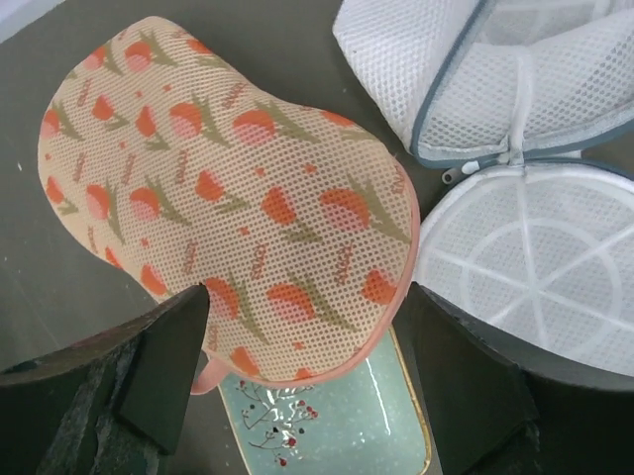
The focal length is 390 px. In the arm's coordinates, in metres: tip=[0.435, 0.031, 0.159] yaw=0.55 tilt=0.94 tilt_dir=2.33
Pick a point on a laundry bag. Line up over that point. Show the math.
Laundry bag: at (185, 175)
Where the gripper would land: (343, 282)
Offset right in the picture: about -0.108 m
Offset up in the picture: about 0.066 m
Picture right, in the arm's axes = (cos(yaw), sin(yaw)) = (cos(0.55), sin(0.55)) = (0.853, 0.523)
Picture up, in the arm's axes = (-sin(yaw), cos(yaw)) = (-0.523, 0.853)
Move = offset right * picture right + offset up * picture up = -0.108 * (0.853, 0.523) + 0.066 * (-0.523, 0.853) = (-0.127, 0.000) m
Target = tip + move = (0.435, 0.031) + (-0.127, 0.000) = (0.308, 0.031) m
Length of the move = sqrt((-0.127)^2 + 0.000^2) = 0.127 m
Already lined up (within 0.02 m)? 0.127 >= 0.02, so no
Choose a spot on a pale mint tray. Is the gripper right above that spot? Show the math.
Pale mint tray: at (358, 423)
Where the gripper would land: (343, 282)
Offset right in the picture: about -0.001 m
Offset up in the picture: about -0.104 m
Picture right, in the arm's axes = (cos(yaw), sin(yaw)) = (cos(0.55), sin(0.55)) = (0.853, 0.523)
Picture up, in the arm's axes = (-sin(yaw), cos(yaw)) = (-0.523, 0.853)
Move = offset right * picture right + offset up * picture up = -0.001 * (0.853, 0.523) + (-0.104) * (-0.523, 0.853) = (0.054, -0.089) m
Target = tip + move = (0.435, 0.031) + (0.054, -0.089) = (0.489, -0.058) m
Length of the move = sqrt(0.054^2 + (-0.089)^2) = 0.104 m
Lined up (within 0.02 m)? 0.104 >= 0.02, so no
